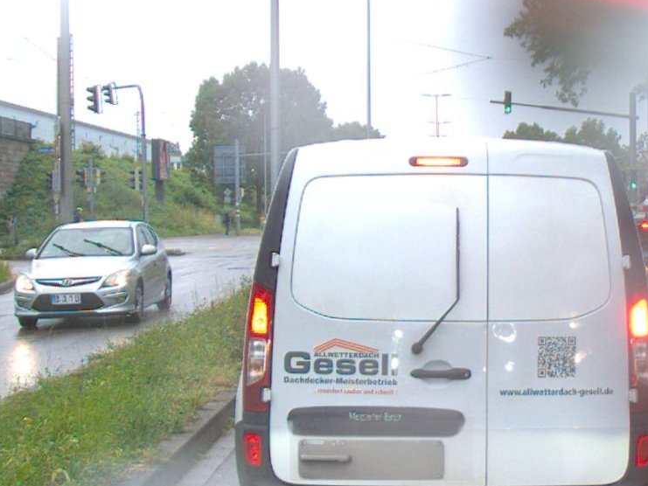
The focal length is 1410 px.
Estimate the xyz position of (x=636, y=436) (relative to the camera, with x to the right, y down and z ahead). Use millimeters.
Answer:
(1209, 718, 5406)

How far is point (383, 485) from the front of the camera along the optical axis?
5487 millimetres

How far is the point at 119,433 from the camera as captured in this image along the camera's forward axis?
26.2 ft

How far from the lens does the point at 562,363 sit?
5.42 metres

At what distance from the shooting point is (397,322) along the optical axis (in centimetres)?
548

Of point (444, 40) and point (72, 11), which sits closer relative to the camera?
point (444, 40)

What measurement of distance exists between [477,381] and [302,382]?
26.7 inches

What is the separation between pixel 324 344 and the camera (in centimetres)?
551

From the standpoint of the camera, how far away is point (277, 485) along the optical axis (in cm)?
545

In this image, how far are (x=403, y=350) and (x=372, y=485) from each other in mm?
507

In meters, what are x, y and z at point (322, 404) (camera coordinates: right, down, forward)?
(0.00, 0.59, 5.50)

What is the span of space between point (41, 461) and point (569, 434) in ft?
10.4

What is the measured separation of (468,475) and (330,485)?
53 cm

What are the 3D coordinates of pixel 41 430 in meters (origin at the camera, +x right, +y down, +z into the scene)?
(-1.67, 1.06, 8.67)

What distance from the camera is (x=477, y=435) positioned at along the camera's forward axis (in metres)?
5.42

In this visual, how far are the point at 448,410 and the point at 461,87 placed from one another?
46.9 inches

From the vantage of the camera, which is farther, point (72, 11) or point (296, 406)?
point (72, 11)

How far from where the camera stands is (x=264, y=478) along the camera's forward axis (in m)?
5.50

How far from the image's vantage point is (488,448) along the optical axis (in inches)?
214

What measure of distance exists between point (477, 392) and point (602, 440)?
51cm
